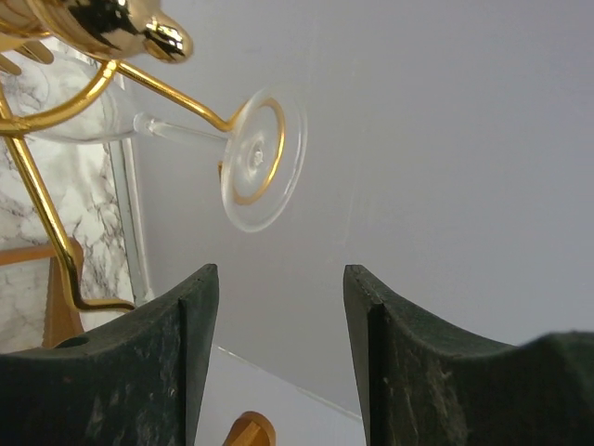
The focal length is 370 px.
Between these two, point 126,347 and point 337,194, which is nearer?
point 126,347

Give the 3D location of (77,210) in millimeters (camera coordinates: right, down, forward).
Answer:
(-261, -17, 428)

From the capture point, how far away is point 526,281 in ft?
1.054

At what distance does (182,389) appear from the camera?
3.83 inches

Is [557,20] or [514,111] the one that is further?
[514,111]

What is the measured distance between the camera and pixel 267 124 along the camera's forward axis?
0.167 meters

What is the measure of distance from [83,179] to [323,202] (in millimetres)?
281

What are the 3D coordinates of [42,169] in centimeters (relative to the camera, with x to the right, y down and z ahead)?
(-26.8, -5.7, 37.7)

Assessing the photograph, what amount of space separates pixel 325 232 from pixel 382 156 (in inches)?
4.19

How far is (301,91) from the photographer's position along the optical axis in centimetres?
34.7

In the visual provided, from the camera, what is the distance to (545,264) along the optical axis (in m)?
0.309

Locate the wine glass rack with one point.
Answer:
(102,22)

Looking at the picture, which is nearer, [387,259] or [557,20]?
[557,20]

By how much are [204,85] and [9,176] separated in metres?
0.211

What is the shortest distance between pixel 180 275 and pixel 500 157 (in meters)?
0.444

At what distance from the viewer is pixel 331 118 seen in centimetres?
34.4

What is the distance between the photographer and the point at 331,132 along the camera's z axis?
13.78 inches

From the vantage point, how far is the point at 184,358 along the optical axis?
9.9 centimetres
